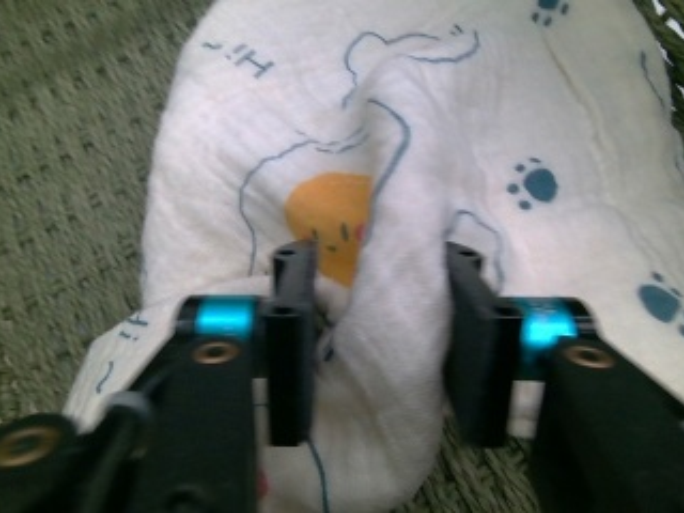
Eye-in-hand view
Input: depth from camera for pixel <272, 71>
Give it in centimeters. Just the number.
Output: 15.3
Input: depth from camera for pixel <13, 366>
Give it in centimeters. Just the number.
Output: 16.4
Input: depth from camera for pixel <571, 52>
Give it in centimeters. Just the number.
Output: 14.3
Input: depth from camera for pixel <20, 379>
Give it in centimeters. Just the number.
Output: 16.2
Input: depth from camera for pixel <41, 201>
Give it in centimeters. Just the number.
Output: 17.3
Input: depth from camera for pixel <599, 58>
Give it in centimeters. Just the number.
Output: 13.9
